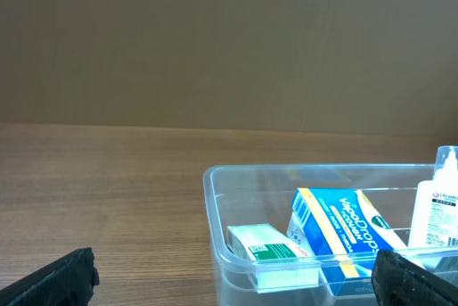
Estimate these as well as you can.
How far to go forward till I'm level with the bottle at (445, 199) in cm?
=> 18.8 cm
Along the gripper's pointing direction, would the container at (249, 190) lie beyond a 39 cm advance?
=> no
Give me the side offset to the bottle at (445, 199), measured from the fingertips. [cm]
=> 22.5 cm to the right
how much to nudge the hand left or right for the container at (249, 190)
[cm]
=> 1.5 cm to the right
